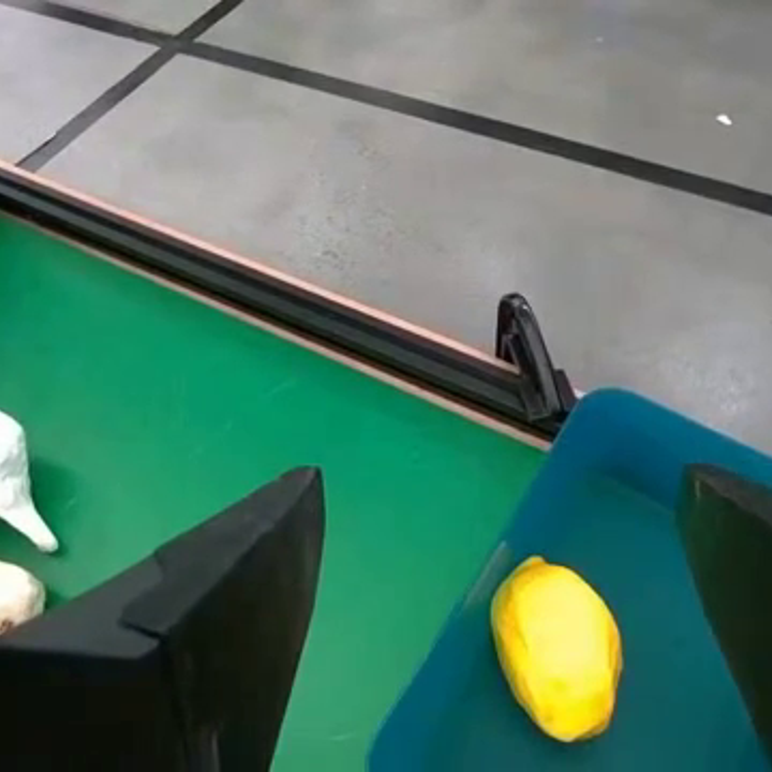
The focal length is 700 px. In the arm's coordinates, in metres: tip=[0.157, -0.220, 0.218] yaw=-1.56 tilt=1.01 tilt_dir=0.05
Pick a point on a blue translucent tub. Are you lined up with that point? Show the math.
Blue translucent tub: at (644, 539)
Going straight down, the gripper lands at: (482, 757)
Offset right in the picture ≈ 0.081 m
Offset up in the picture ≈ 0.091 m
Picture right, in the arm's axes = (cos(yaw), sin(yaw)) = (cos(-1.56), sin(-1.56)) = (0.011, -1.000)
Picture up, in the arm's axes = (-sin(yaw), cos(yaw)) = (1.000, 0.011)
Move = offset right × picture right + offset up × picture up = 0.081 × (0.011, -1.000) + 0.091 × (1.000, 0.011) = (0.092, -0.080) m
New position = tip + move = (0.157, -0.220) + (0.092, -0.080) = (0.249, -0.300) m
Distance to move = √(0.092² + (-0.080)²) = 0.122 m
Lined up (within 0.02 m)? 0.122 ≥ 0.02, so no
